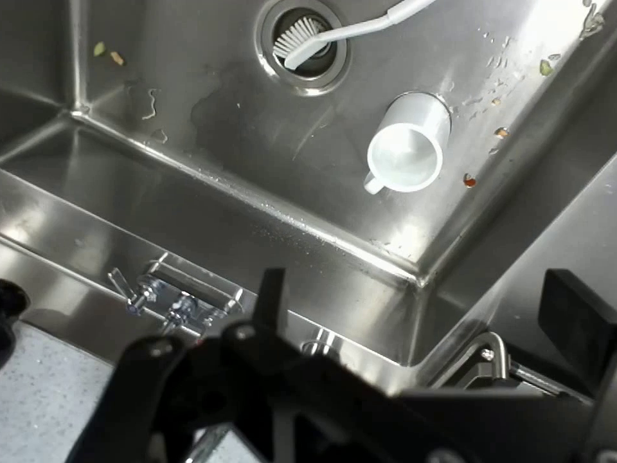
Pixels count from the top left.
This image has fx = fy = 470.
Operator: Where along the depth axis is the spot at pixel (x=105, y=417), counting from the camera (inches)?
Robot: Approximately 3.5 inches
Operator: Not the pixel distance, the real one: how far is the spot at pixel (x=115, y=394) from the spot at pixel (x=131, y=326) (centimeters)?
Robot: Approximately 65.2 centimeters
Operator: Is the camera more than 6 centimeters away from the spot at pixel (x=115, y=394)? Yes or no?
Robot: Yes
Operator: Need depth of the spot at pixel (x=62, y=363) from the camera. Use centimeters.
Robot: Approximately 64.6 centimeters
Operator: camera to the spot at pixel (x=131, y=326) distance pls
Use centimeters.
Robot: Approximately 69.8 centimeters
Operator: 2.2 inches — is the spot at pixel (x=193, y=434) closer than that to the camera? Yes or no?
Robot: No
